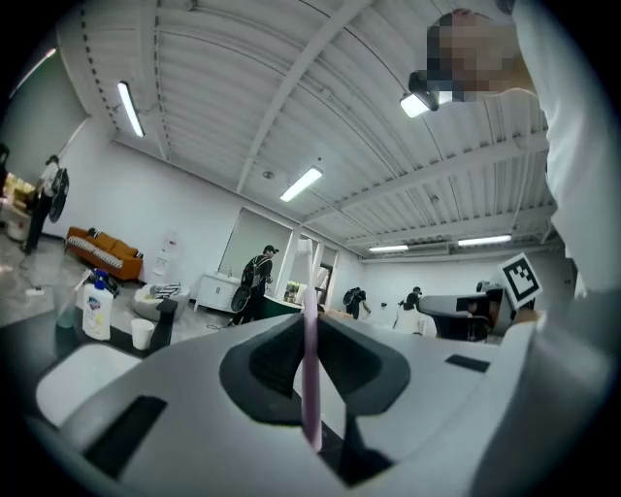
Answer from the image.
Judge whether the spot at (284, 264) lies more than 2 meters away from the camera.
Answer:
Yes.
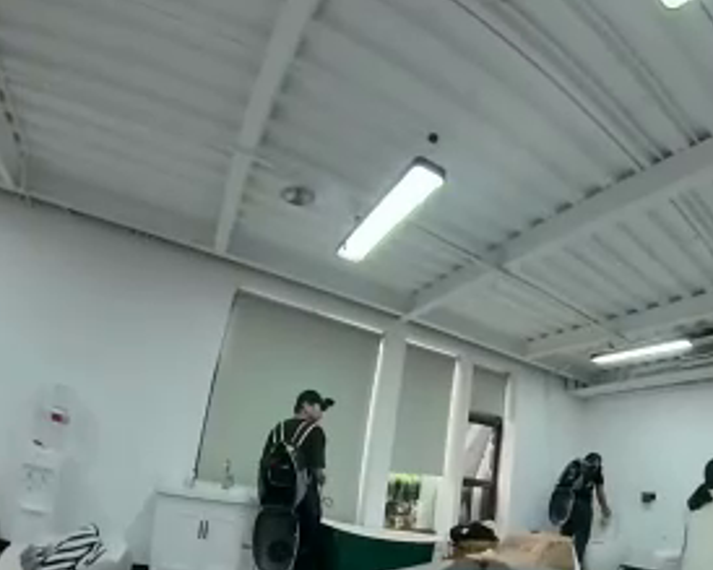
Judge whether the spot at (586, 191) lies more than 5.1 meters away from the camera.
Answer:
No.
